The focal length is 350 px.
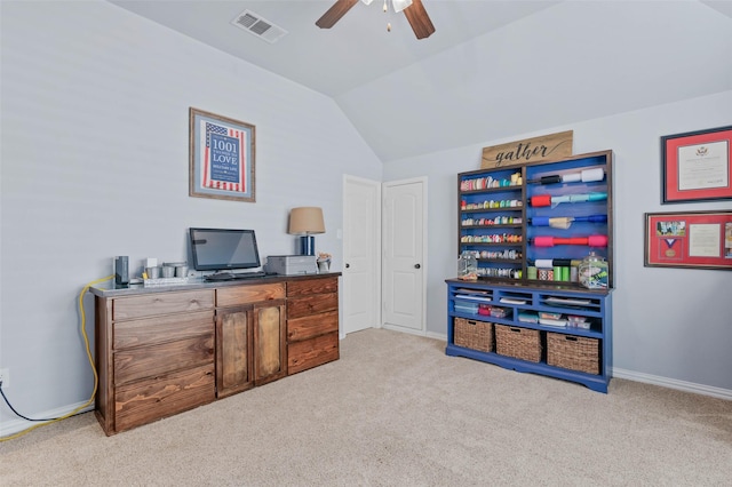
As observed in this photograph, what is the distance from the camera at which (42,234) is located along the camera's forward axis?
2.32 meters

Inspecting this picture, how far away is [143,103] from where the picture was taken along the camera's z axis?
2.75m

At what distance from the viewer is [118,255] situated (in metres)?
2.62

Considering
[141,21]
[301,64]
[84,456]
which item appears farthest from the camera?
[301,64]

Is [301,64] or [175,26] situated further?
[301,64]

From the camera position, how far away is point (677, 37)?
255cm

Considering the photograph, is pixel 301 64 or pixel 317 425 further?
pixel 301 64

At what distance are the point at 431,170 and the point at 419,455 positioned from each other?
329 centimetres

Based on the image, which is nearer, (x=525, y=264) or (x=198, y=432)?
(x=198, y=432)

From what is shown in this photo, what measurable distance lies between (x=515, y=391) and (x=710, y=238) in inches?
75.8

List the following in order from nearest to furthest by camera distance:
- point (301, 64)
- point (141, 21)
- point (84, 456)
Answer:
point (84, 456)
point (141, 21)
point (301, 64)

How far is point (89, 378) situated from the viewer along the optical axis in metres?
2.52

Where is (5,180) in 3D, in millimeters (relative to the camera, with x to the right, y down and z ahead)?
(-2247, -395, 2197)

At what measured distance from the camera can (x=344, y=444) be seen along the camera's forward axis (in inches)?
81.0

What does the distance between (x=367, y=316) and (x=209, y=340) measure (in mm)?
2482

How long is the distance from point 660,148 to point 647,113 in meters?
0.32

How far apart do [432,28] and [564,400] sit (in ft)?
9.14

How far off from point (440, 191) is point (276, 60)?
231cm

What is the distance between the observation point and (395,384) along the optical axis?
2900 mm

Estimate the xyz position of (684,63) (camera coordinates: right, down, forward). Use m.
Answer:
(2.41, -1.36, 2.67)

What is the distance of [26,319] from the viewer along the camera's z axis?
7.47 ft

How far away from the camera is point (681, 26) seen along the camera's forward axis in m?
2.50

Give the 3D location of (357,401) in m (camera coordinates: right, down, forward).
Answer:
(-0.06, 1.16, 2.59)
